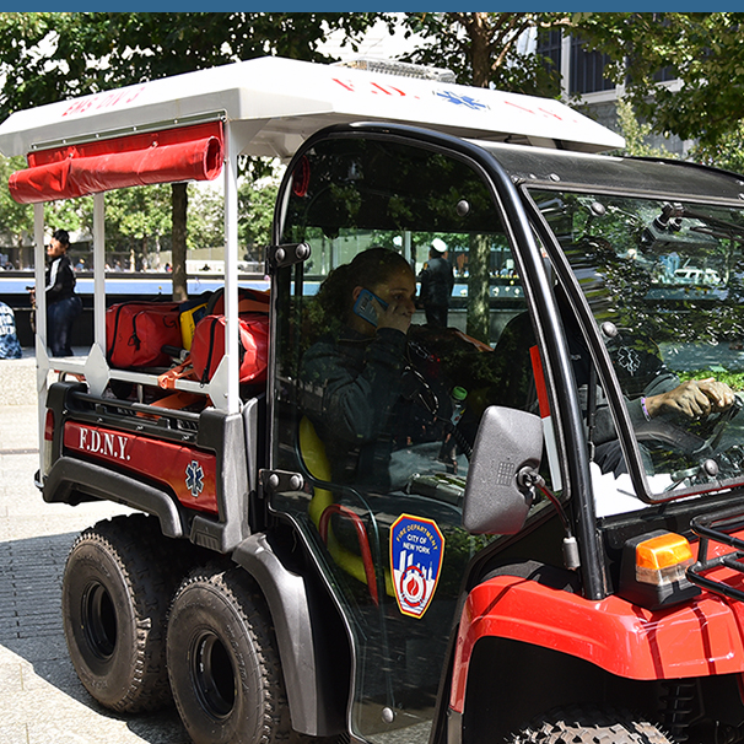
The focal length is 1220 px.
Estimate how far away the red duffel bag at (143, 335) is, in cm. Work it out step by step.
Endpoints: (105, 335), (180, 335)
Physical size: about 31.8 cm
Size in pixels = 180 - 105 = 75 px
Depth = focal length * physical size / size in pixels = 1220 * 31.8 / 75 = 517.3 cm
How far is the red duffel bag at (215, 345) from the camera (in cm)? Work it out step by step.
Endpoints: (190, 349), (268, 349)
Physical size: about 28.1 cm
Size in pixels = 268 - 190 = 78 px
Depth = focal length * physical size / size in pixels = 1220 * 28.1 / 78 = 439.5 cm
